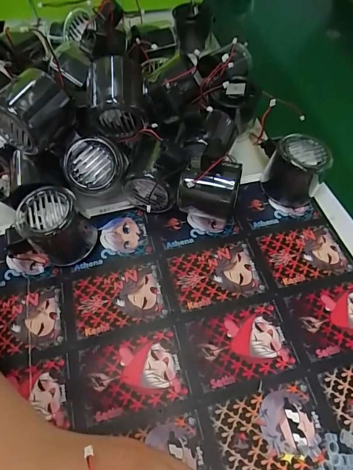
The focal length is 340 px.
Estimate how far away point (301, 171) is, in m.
0.33
